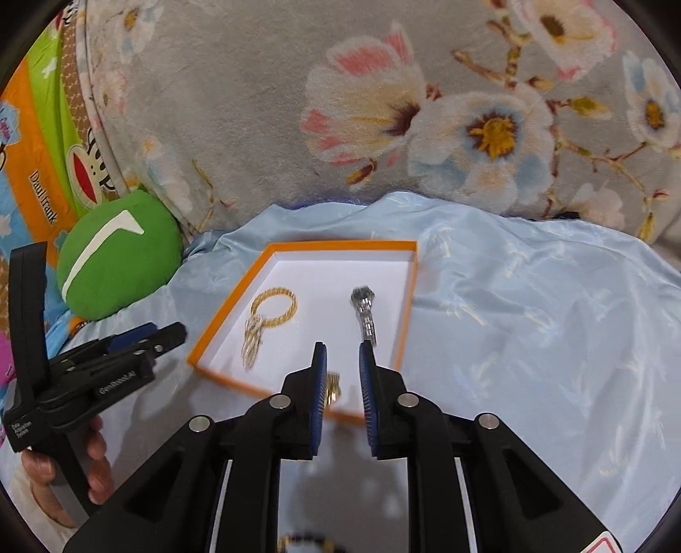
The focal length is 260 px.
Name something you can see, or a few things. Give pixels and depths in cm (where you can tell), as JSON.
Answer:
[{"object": "orange box", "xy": [341, 245], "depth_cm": 33.3}, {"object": "green round cushion", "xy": [119, 255], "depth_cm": 39.8}, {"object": "tassel", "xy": [273, 294], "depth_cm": 32.7}, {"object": "small gold ring", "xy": [332, 389]}, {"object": "beaded bracelet", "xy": [304, 539]}]

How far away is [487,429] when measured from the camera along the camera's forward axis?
5.6cm

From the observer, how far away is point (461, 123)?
0.26 m

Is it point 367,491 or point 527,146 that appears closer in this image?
point 367,491

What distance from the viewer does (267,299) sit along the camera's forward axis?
323 mm

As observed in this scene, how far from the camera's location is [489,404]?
0.566 feet

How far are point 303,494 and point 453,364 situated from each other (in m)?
0.16

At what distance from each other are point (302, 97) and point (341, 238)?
0.20 metres

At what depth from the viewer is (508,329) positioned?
0.718 ft

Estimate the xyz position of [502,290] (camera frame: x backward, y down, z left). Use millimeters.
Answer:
(-244, 4, -169)

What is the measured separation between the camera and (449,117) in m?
0.26

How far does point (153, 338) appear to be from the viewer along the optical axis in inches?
6.12

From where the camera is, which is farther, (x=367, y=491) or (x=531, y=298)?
(x=531, y=298)

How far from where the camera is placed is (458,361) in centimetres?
21.4

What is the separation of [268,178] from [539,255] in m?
0.41

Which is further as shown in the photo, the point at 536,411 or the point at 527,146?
the point at 527,146

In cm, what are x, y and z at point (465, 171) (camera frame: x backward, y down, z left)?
(-30.9, -15.8, -16.9)

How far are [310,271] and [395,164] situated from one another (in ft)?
0.63
